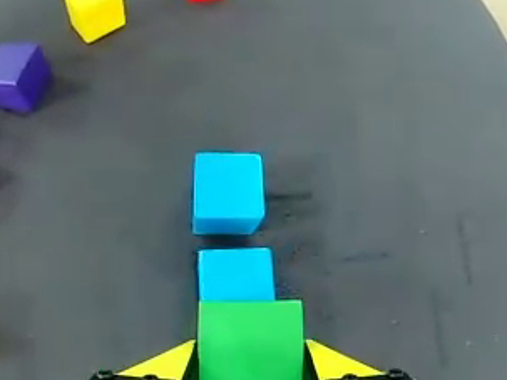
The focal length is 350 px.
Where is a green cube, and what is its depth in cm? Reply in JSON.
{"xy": [250, 349], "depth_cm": 9.6}
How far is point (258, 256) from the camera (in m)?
0.14
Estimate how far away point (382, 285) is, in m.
0.18
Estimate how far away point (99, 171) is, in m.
0.17
